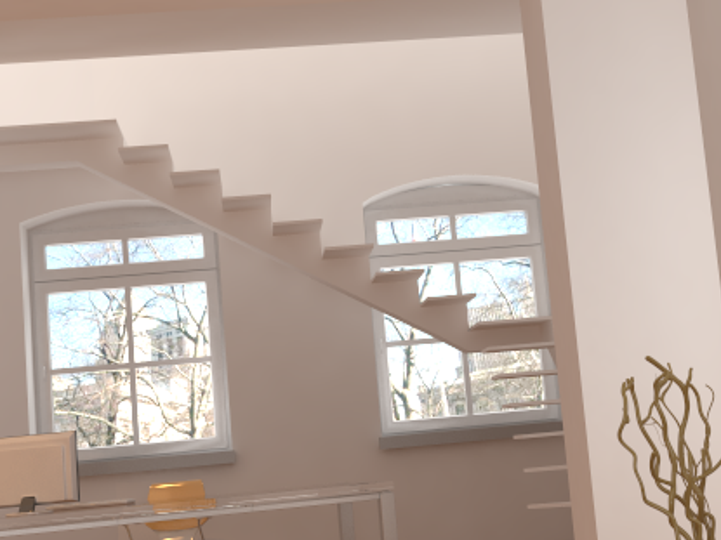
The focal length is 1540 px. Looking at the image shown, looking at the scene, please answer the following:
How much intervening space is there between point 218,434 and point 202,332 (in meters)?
1.97

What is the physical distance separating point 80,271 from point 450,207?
2607 mm

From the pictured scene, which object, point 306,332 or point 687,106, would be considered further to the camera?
point 306,332

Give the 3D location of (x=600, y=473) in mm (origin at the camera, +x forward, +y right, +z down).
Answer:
(6450, 1003, 848)

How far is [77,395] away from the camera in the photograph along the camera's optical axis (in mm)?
12348

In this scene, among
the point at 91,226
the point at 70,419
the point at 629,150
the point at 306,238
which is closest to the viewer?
the point at 629,150

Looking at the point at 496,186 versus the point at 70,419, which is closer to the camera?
the point at 496,186

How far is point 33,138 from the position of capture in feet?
31.6

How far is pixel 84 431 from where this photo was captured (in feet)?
40.4

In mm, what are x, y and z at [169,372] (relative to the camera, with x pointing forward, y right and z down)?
(12404, -1516, 811)

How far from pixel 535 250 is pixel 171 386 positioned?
10.8ft

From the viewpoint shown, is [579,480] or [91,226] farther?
[91,226]

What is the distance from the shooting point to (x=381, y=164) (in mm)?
10576

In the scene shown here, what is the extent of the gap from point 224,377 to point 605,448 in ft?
15.3

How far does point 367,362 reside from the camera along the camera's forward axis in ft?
34.1

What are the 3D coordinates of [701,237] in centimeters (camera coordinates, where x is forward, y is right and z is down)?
(660, 147, -14)

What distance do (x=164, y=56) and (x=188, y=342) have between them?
109 inches

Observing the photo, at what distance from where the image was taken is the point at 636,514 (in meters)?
6.44

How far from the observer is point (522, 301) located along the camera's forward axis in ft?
41.5

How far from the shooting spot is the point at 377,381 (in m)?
10.7

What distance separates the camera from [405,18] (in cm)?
895

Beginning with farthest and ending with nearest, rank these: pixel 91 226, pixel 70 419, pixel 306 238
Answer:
pixel 70 419 → pixel 91 226 → pixel 306 238

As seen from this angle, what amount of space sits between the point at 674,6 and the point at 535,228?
4.30 metres
